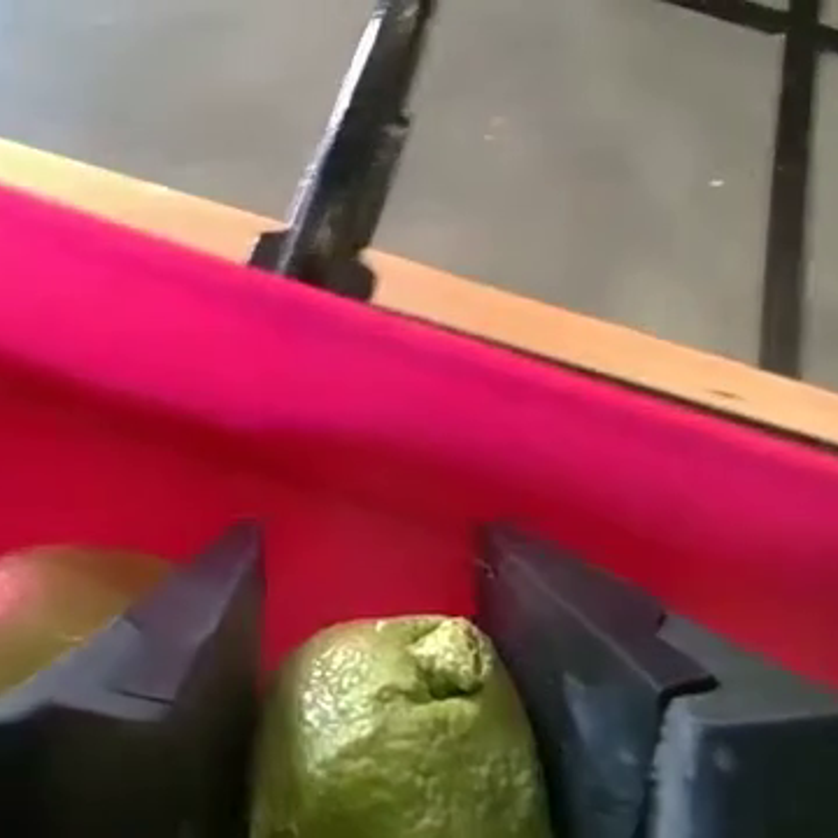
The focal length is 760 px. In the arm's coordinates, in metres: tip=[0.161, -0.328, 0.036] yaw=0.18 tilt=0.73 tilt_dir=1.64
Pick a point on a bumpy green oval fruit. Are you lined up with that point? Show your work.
Bumpy green oval fruit: pixel (396, 727)
Where the gripper would land if it went straight down: (348, 587)
Offset right in the picture ≈ -0.005 m (measured parallel to the ground, though from here the point appears right of the landing spot)
Offset up in the picture ≈ -0.023 m
Picture right, in the arm's axes = (cos(yaw), sin(yaw)) = (cos(0.18), sin(0.18)) = (0.984, 0.179)
Picture up, in the arm's axes = (-sin(yaw), cos(yaw)) = (-0.179, 0.984)
Move = offset right × picture right + offset up × picture up = -0.005 × (0.984, 0.179) + (-0.023) × (-0.179, 0.984) = (-0.001, -0.024) m
New position = tip + move = (0.161, -0.328) + (-0.001, -0.024) = (0.160, -0.352) m
Distance to move = √((-0.001)² + (-0.024)²) = 0.024 m
Lined up (within 0.02 m)? 0.024 ≥ 0.02, so no
